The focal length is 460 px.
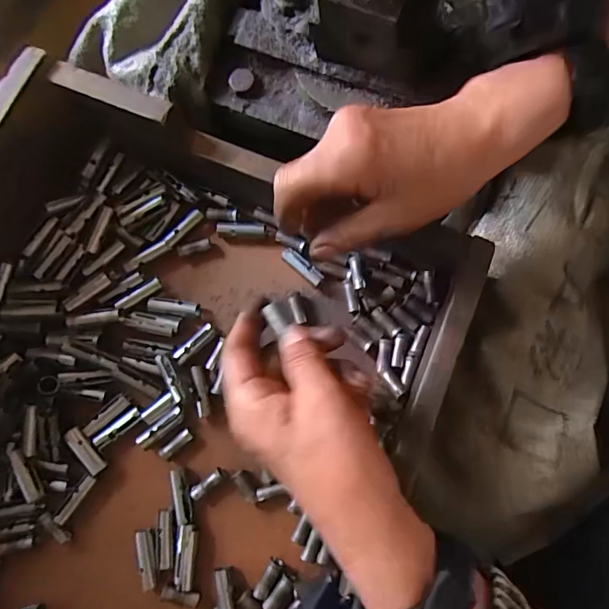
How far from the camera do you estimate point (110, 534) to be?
12.99 inches

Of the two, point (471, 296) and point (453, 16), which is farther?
point (453, 16)

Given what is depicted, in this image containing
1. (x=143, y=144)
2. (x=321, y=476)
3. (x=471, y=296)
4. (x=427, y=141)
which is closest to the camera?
(x=321, y=476)

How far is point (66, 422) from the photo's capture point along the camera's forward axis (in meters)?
0.34

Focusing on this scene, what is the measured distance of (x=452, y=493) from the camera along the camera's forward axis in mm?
299

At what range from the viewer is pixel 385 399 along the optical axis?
31.9cm

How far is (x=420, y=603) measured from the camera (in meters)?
0.19

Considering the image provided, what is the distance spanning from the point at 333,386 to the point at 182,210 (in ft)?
0.71

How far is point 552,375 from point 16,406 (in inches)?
14.70

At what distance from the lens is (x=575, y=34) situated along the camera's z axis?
0.22 m

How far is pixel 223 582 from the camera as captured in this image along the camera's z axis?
0.993 ft

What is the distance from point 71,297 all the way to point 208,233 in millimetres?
109

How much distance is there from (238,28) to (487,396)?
32.9 centimetres

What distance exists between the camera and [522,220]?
0.34 meters

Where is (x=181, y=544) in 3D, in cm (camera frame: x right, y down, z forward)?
(-8.1, 16.0, 30.7)

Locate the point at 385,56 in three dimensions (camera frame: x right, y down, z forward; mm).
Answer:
(54, -162, 302)

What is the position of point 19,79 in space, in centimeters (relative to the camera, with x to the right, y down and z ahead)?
(-18.0, -14.3, 31.6)

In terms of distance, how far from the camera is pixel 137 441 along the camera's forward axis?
32.8 cm

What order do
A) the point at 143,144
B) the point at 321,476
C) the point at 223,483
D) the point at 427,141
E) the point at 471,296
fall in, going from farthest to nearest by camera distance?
the point at 143,144
the point at 223,483
the point at 471,296
the point at 427,141
the point at 321,476

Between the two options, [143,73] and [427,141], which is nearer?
[427,141]

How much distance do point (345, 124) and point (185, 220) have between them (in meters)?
0.17

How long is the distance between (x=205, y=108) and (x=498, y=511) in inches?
14.26
